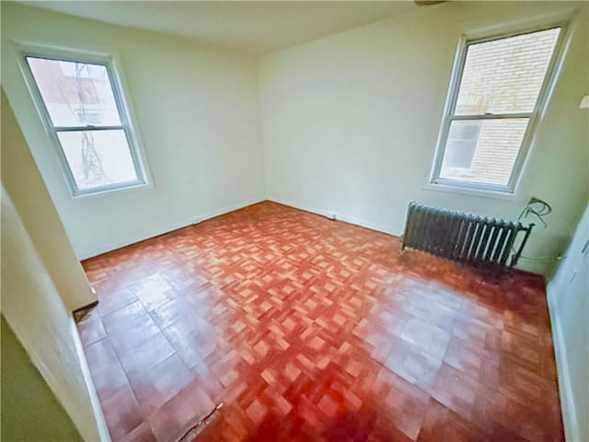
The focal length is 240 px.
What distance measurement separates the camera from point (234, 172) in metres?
3.92

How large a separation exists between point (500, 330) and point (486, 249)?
2.65 ft

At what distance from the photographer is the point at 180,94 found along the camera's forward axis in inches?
119

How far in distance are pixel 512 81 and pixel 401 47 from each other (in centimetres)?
105

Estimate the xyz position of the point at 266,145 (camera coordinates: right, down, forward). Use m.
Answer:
(-0.49, -1.32, 4.17)

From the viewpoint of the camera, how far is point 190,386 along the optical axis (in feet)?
4.54

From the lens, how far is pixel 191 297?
81.6 inches

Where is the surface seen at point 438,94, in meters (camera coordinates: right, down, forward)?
(1.44, -1.27, 2.38)

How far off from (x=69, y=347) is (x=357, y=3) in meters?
3.21

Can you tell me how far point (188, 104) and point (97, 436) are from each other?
328cm

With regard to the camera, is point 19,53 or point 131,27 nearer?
point 19,53

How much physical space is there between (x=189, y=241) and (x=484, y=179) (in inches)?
134

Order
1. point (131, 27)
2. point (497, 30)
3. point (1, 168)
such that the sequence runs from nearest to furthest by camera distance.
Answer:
point (1, 168) → point (497, 30) → point (131, 27)

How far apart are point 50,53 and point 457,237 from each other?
4.19 m

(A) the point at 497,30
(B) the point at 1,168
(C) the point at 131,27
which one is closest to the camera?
(B) the point at 1,168

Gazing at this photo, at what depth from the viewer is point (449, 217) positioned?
7.73 feet

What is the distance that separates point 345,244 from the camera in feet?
9.52

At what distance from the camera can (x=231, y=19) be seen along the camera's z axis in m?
2.35

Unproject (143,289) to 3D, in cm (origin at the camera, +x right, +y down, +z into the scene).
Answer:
(-140, 64, 220)

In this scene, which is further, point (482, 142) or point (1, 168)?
point (482, 142)

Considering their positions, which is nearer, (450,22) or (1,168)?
(1,168)

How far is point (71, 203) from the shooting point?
2.49 m

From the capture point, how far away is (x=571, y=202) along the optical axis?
202 centimetres
